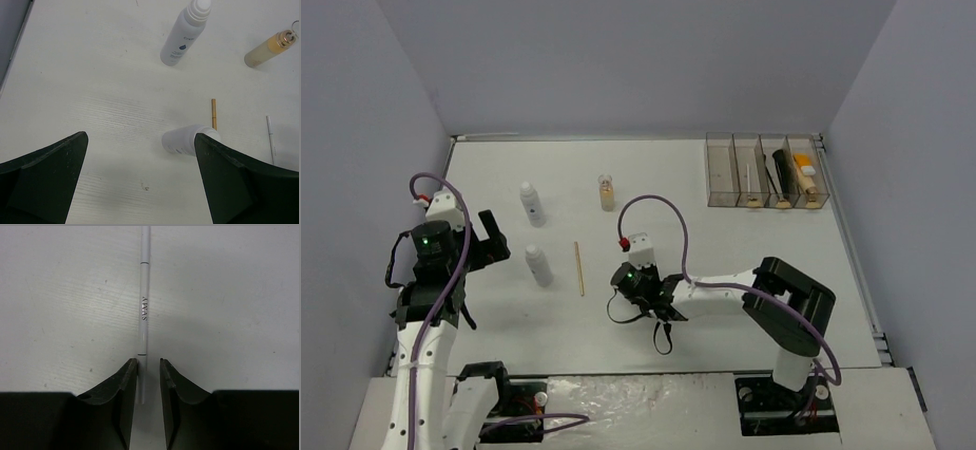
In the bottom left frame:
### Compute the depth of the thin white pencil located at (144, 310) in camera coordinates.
In camera coordinates, the thin white pencil located at (144, 310) has a depth of 5.9 inches.

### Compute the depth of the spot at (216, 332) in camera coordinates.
In camera coordinates, the spot at (216, 332) has a depth of 6.0 inches.

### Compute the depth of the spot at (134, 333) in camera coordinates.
In camera coordinates, the spot at (134, 333) has a depth of 5.9 inches.

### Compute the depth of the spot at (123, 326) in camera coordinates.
In camera coordinates, the spot at (123, 326) has a depth of 5.9 inches.

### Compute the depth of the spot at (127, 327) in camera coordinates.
In camera coordinates, the spot at (127, 327) has a depth of 5.9 inches.

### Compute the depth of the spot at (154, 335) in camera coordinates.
In camera coordinates, the spot at (154, 335) has a depth of 5.9 inches.

